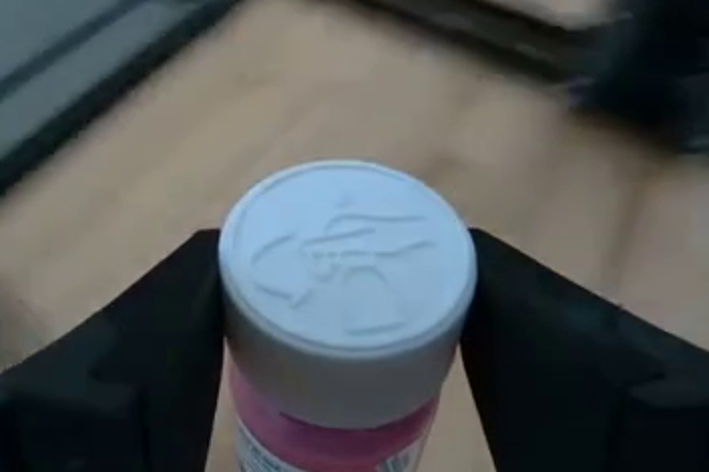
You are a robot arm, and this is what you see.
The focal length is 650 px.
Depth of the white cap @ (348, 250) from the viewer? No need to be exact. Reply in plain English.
It's 4 in away.
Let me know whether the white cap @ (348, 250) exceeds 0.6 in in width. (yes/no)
Yes
